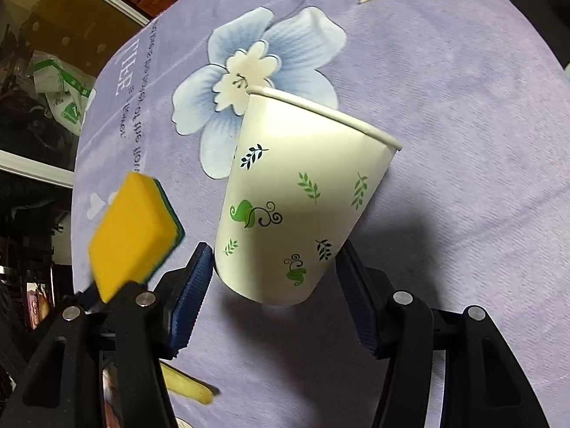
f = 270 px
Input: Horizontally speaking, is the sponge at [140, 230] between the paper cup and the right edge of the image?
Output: no
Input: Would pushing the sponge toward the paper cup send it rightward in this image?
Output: yes
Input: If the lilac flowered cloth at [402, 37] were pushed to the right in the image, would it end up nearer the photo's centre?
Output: no
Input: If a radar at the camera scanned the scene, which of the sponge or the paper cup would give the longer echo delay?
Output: the sponge
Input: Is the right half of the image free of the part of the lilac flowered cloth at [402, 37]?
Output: no
